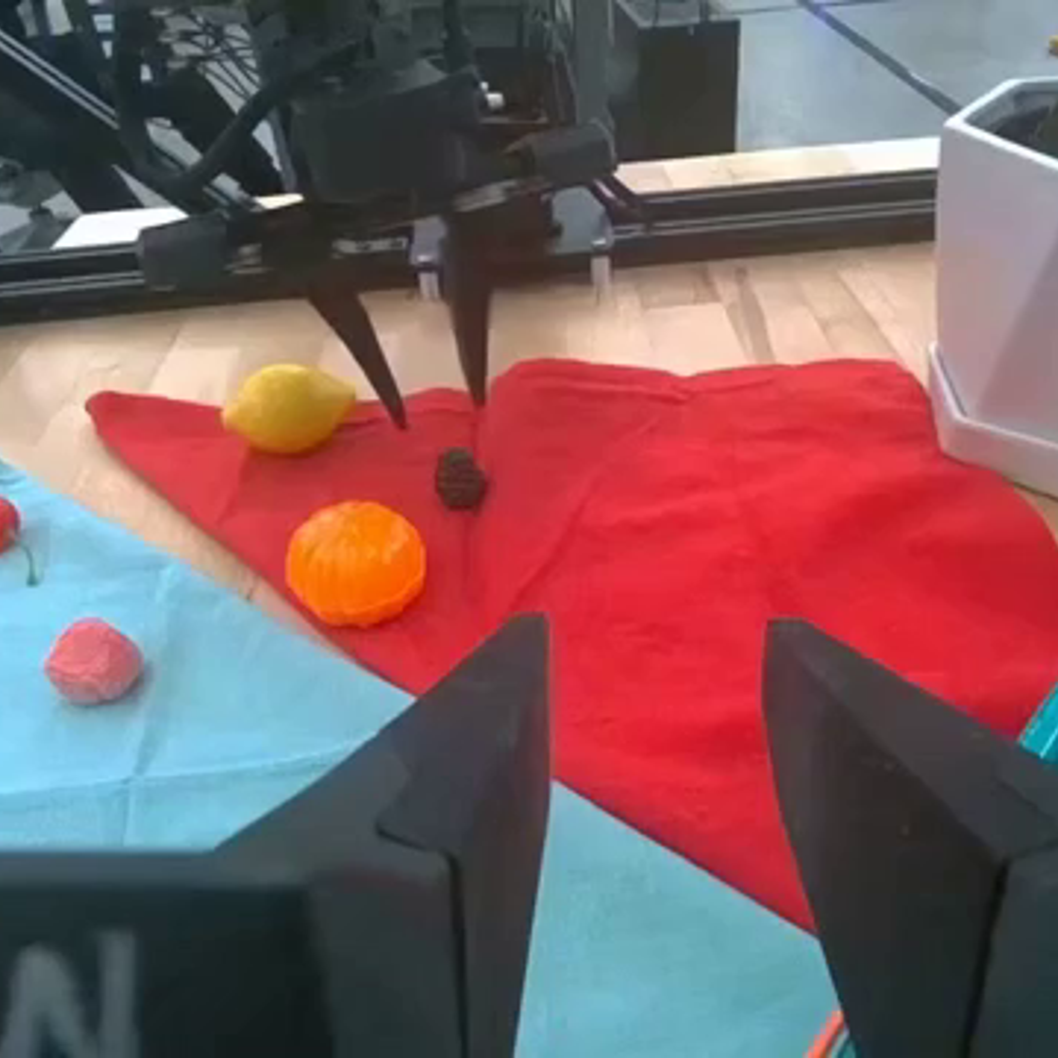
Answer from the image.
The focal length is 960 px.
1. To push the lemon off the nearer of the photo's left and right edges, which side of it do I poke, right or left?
Right
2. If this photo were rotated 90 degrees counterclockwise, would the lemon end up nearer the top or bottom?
Bottom
